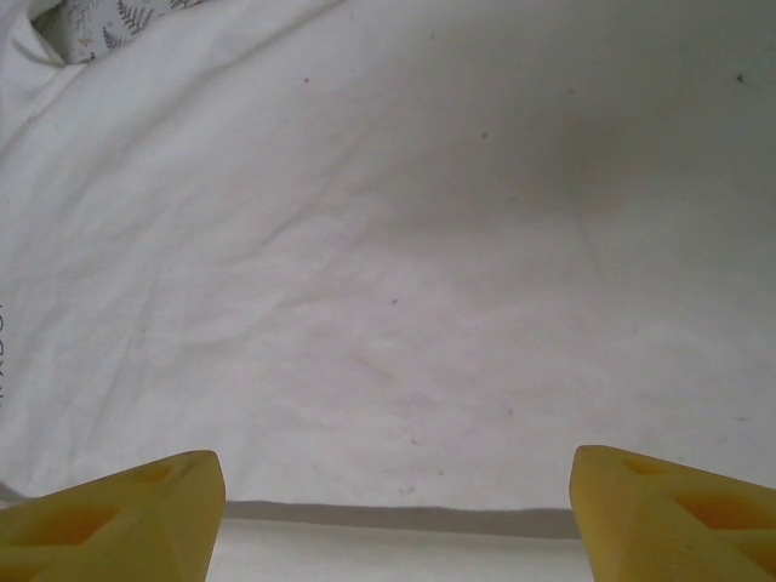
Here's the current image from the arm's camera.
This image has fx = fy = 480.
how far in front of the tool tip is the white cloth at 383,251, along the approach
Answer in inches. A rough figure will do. 5
